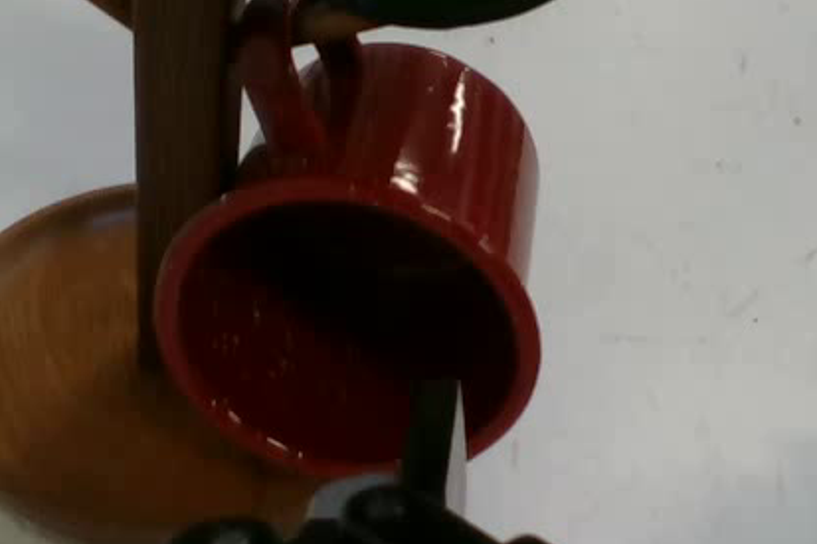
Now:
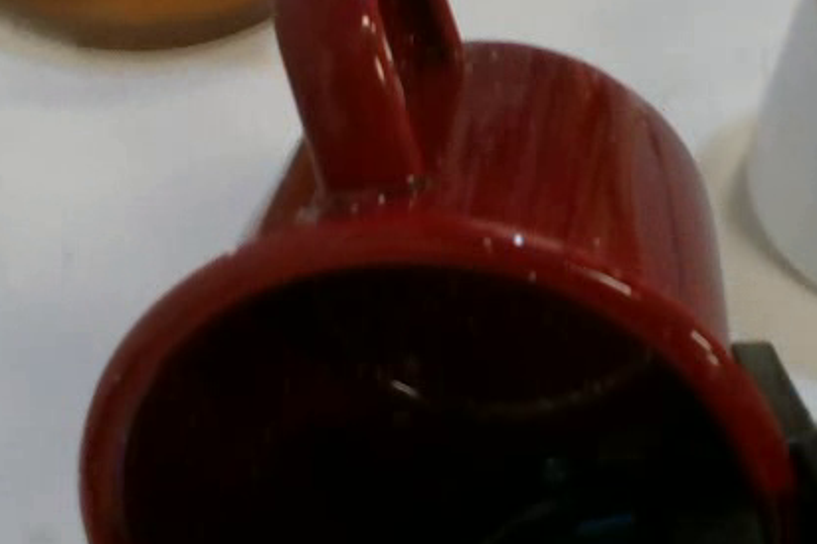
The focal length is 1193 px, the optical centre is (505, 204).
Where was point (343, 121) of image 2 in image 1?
moved
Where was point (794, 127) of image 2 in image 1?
out of view
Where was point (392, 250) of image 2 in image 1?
moved
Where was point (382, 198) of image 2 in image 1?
moved
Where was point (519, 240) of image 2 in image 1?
moved
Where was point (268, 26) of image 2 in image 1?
hidden
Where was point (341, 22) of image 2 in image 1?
moved
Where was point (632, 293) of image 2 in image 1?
moved
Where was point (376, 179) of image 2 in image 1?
moved
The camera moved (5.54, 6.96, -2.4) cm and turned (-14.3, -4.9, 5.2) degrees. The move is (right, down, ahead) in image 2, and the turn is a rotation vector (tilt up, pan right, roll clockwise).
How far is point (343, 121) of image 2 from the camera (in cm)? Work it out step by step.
In image 1: it moved, so can't triangulate
Estimated depth ≈ 13.4 cm
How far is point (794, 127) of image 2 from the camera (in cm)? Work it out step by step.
In image 1: out of view, so can't triangulate
Estimated depth ≈ 31.4 cm
